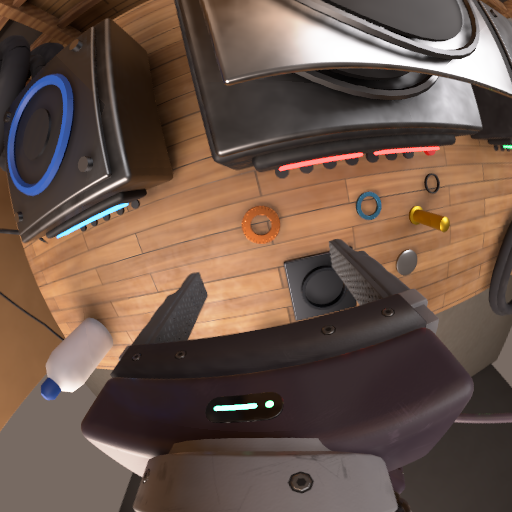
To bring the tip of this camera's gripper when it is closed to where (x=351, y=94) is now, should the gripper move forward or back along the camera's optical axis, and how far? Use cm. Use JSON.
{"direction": "forward", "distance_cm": 2.2}

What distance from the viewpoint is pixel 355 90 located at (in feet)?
0.65

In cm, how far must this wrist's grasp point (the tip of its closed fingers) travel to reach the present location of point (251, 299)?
41.7

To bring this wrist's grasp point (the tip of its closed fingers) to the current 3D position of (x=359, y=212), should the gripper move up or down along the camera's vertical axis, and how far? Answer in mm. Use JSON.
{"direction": "up", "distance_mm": 116}

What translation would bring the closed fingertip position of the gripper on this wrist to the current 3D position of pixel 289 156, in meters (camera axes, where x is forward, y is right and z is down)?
(0.112, 0.040, -0.154)

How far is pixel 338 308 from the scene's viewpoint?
57.5cm

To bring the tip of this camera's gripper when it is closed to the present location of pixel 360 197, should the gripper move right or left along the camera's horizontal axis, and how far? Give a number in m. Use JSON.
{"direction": "right", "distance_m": 0.240}

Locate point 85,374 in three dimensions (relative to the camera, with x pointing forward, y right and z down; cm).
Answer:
(49.4, -54.1, 37.6)

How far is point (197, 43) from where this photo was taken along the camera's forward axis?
20.0 cm

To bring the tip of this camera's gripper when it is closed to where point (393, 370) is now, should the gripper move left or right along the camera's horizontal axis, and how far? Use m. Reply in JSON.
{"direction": "right", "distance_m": 0.024}

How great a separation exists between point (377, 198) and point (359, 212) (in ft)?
0.20

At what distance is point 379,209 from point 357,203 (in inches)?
2.52

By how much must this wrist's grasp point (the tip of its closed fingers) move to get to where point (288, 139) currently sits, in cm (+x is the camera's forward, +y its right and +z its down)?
(6.5, 3.2, -15.6)

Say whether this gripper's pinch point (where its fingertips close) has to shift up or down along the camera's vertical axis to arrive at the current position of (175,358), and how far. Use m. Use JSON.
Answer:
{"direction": "down", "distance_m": 0.024}

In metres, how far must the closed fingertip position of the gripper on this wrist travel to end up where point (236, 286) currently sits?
0.40

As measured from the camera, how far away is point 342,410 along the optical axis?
0.121 feet

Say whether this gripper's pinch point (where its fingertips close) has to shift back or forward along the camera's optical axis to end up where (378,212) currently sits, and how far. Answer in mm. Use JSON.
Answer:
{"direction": "forward", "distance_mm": 304}

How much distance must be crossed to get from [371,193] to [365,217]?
6.1 cm

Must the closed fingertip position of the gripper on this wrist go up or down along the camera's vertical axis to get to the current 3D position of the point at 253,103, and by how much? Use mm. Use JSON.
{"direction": "up", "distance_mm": 200}

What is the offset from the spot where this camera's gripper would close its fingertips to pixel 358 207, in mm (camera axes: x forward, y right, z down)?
(304, 237, -127)
